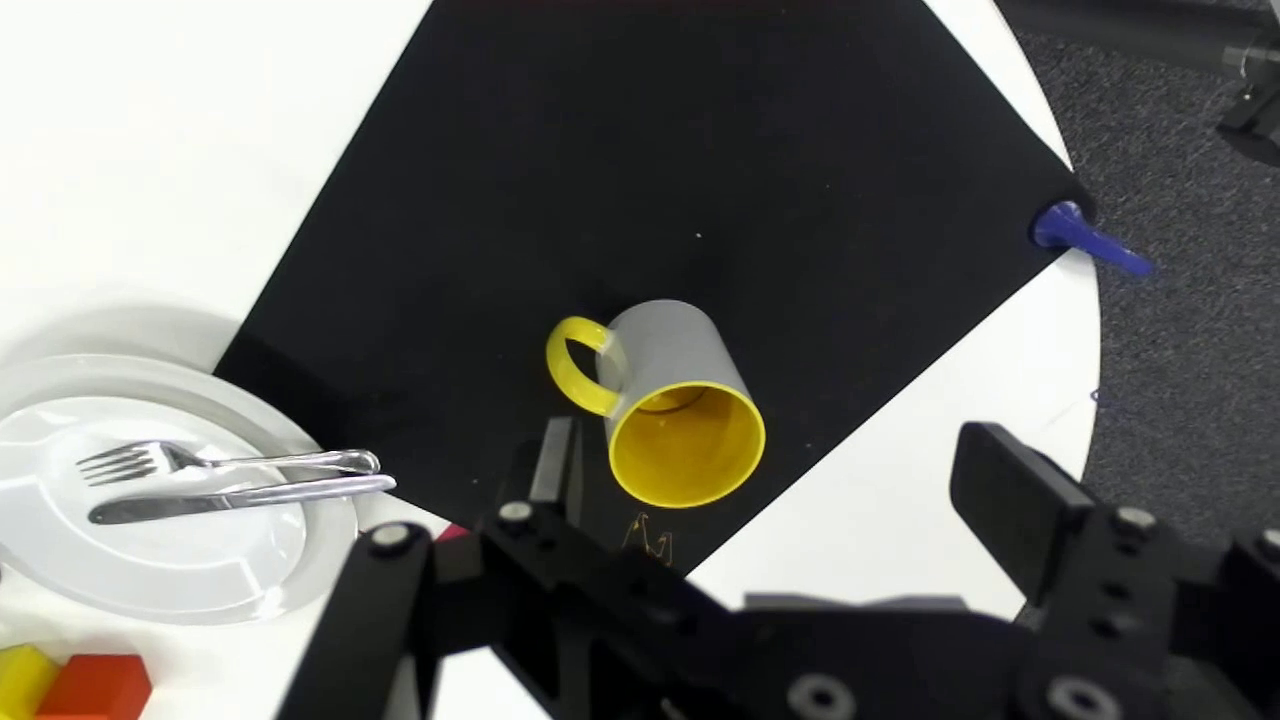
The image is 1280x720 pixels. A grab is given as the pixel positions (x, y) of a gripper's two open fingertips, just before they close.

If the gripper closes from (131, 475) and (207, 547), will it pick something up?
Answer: No

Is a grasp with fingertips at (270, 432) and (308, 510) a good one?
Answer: Yes

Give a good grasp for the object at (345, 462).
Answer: [[267, 438], [307, 505]]

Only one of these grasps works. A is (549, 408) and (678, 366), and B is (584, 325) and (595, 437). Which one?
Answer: B

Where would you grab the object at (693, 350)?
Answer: [[529, 334], [652, 404]]

